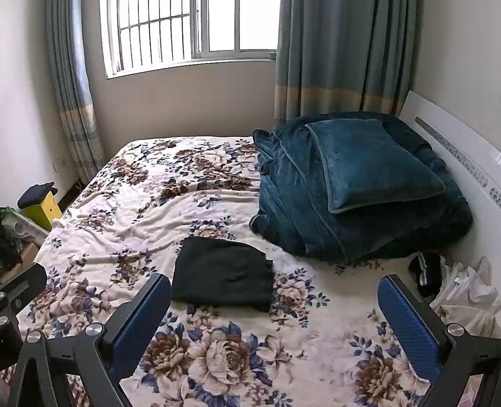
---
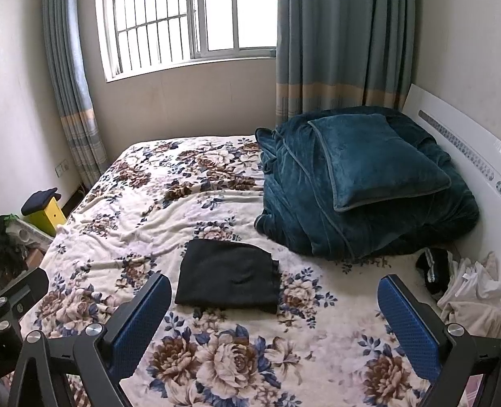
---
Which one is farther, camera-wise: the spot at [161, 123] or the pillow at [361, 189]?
From the camera's viewpoint, the farther of the spot at [161, 123] and the pillow at [361, 189] is the spot at [161, 123].
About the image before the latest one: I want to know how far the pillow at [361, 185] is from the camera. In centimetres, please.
From the lens, the pillow at [361, 185] is about 70.7 centimeters away.
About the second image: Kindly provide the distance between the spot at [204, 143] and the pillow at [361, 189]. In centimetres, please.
Between the spot at [204, 143] and the pillow at [361, 189], the distance is 106.4 centimeters.
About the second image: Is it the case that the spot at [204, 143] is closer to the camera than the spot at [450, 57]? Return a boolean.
false
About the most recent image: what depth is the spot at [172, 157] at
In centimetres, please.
Along the camera's viewing axis, the spot at [172, 157] is 139.4 centimeters out.
